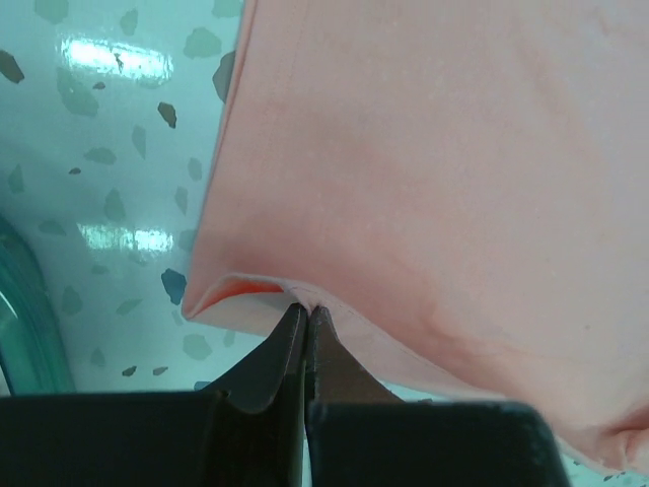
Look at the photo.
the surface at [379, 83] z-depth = 216 millimetres
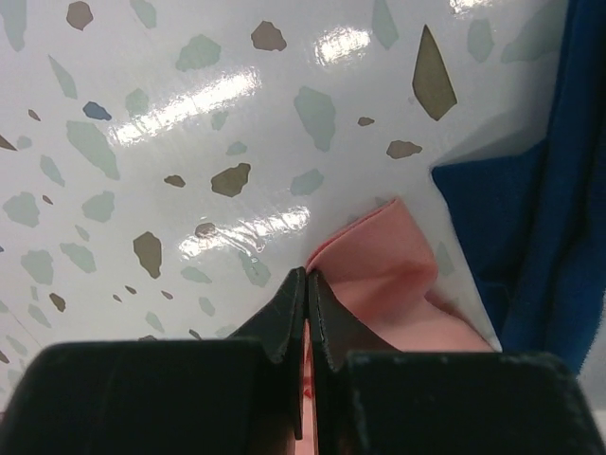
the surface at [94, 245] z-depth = 173 millimetres
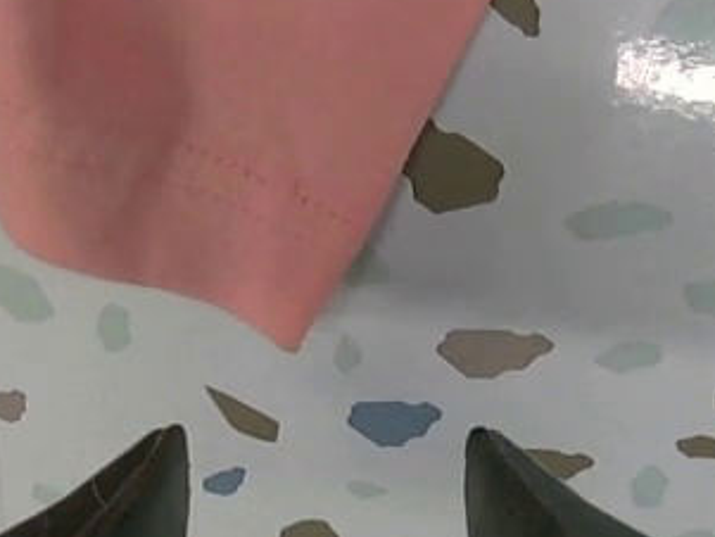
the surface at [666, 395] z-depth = 178 millimetres
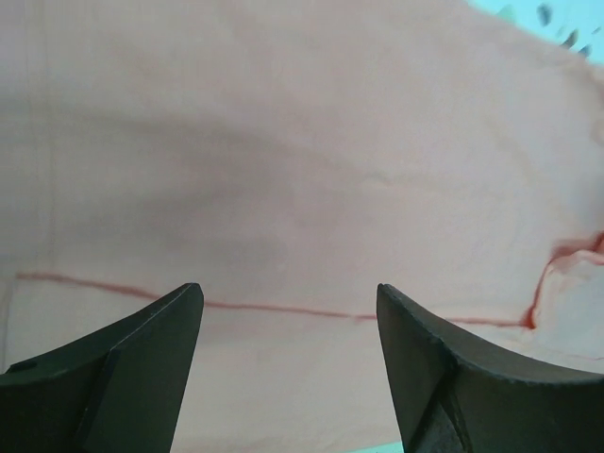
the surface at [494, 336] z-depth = 346 millimetres
